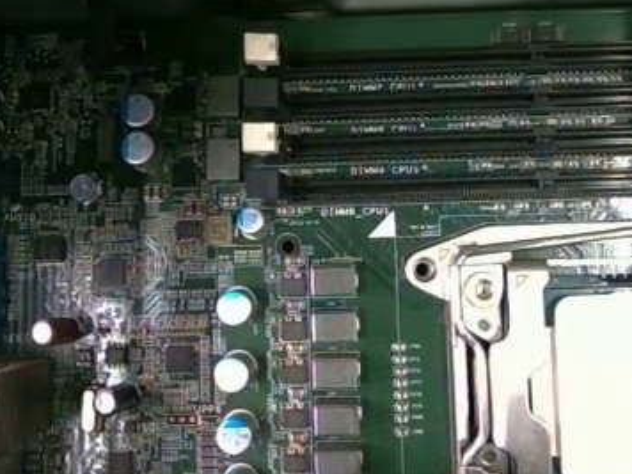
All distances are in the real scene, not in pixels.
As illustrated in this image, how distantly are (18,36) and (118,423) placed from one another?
0.099 m

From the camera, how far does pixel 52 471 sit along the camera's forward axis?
0.560 ft

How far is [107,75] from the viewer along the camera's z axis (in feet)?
0.570

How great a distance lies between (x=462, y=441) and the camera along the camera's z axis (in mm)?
162

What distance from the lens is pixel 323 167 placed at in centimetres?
16.8

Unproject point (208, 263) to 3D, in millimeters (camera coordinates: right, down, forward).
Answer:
(-26, 6, 170)

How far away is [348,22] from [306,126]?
0.094ft

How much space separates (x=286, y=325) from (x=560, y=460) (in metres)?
0.068

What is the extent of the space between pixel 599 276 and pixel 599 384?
0.079 ft

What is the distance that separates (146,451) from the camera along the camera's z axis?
0.557ft

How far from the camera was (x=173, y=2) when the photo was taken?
163mm

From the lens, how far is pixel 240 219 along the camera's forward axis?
0.532 feet

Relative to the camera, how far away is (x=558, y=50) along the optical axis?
0.167 m

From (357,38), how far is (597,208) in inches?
2.78

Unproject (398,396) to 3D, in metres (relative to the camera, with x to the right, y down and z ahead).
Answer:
(0.019, 0.037, 0.166)

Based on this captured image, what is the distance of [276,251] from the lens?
16.9cm

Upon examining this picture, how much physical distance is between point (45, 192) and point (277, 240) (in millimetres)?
59

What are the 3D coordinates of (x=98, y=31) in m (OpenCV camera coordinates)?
(-0.048, -0.045, 0.151)
